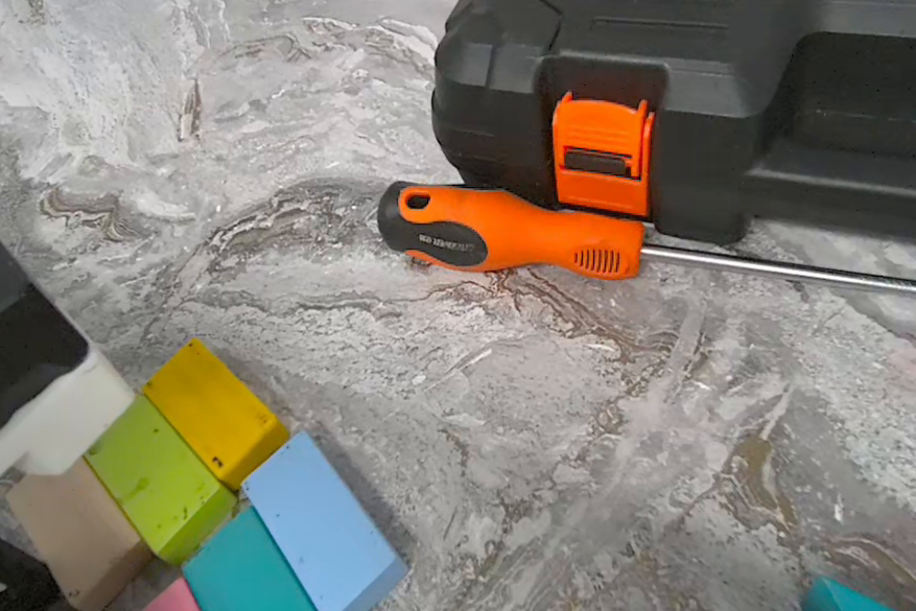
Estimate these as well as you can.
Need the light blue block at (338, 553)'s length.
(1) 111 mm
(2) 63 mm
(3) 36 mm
2
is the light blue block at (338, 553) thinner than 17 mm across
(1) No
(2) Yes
1
